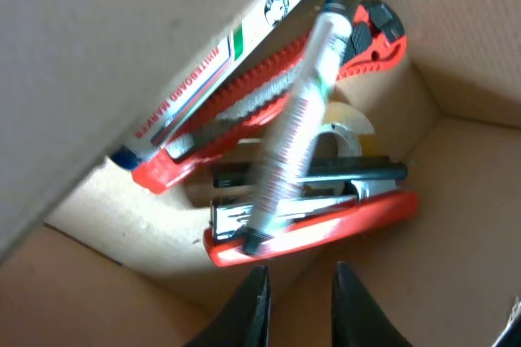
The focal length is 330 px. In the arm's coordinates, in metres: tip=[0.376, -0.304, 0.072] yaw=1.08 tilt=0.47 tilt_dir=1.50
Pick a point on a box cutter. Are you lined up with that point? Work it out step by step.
Box cutter: pixel (354, 201)
Going straight down, the gripper lands at: (258, 237)
Gap right in the image ~ 0.049 m
Gap up in the image ~ 0.004 m
Image right, in the arm's axes = (cos(yaw), sin(yaw)) = (cos(1.08), sin(1.08)) = (0.471, 0.882)
Image up, in the arm's axes = (-sin(yaw), cos(yaw)) = (-0.882, 0.471)
Move = gap right * image right + gap up * image up = 0.049 * (0.471, 0.882) + 0.004 * (-0.882, 0.471) = (0.020, 0.045) m
Target = tip + move = (0.376, -0.304) + (0.020, 0.045) = (0.396, -0.259) m
Distance to move = sqrt(0.020**2 + 0.045**2) = 0.049 m
Lined up (within 0.02 m)? 0.049 >= 0.02, so no
